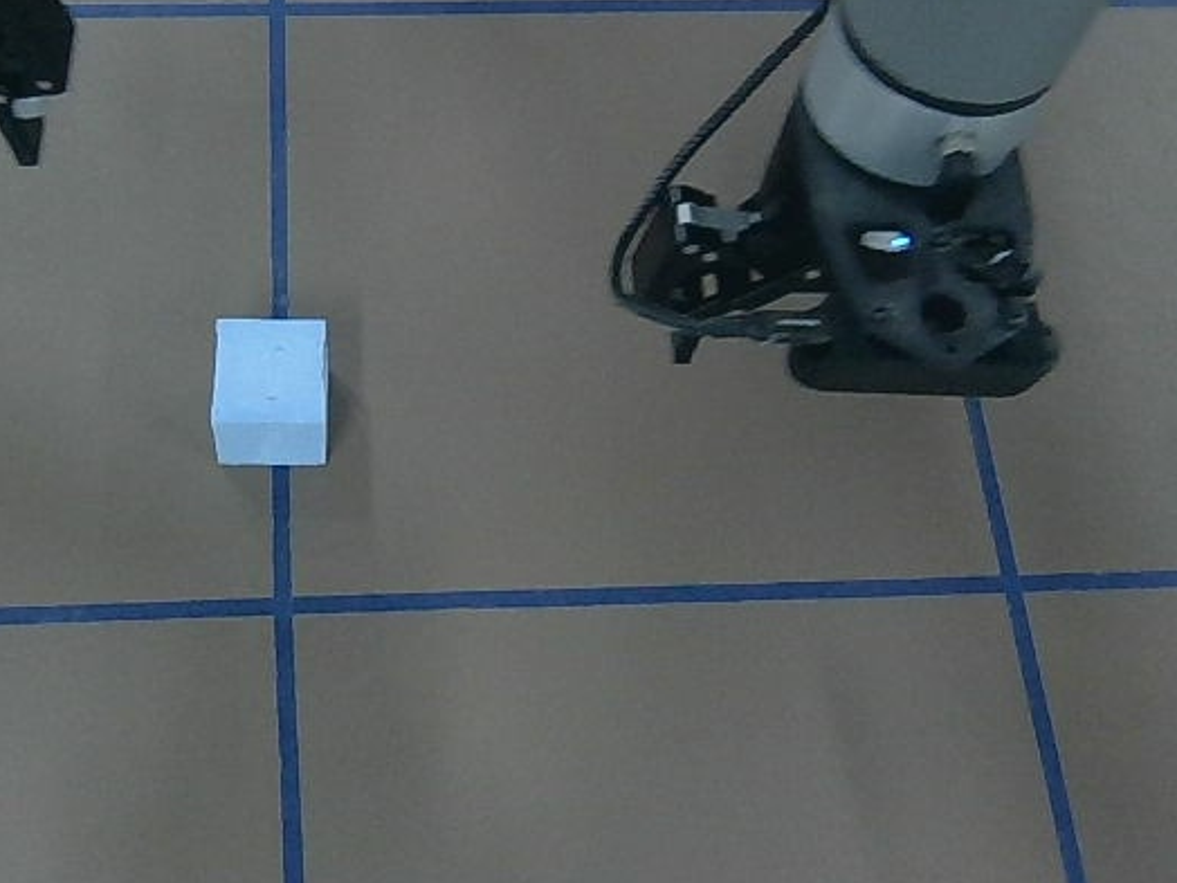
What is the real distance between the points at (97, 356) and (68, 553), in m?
0.118
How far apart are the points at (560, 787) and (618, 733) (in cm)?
4.2
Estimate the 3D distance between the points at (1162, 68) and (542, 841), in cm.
65.5
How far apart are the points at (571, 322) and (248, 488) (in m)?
0.216
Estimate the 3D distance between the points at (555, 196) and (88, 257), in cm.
28.5
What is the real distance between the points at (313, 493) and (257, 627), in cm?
8.3
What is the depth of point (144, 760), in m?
0.798
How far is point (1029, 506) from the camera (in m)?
0.881
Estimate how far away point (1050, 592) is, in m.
0.858
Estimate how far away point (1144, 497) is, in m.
0.886
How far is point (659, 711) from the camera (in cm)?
81.9
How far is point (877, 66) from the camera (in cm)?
48.8
